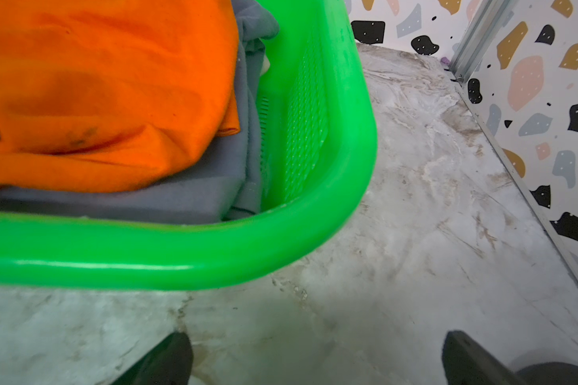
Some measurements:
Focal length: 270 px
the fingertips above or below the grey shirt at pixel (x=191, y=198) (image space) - below
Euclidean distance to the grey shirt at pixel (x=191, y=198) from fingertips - 0.073 m
